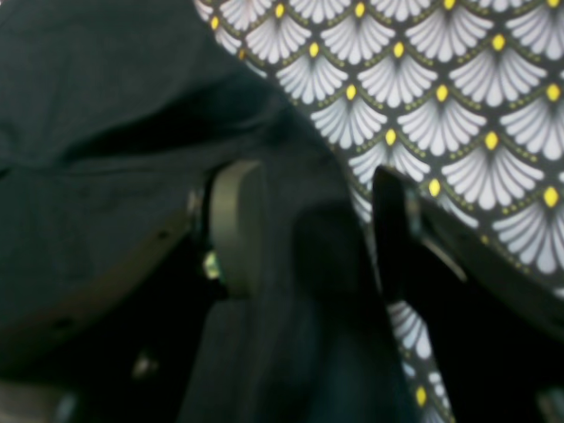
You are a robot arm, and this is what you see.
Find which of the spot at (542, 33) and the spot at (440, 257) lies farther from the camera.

the spot at (542, 33)

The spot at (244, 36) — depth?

176 mm

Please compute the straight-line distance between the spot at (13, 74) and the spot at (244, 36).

166 mm

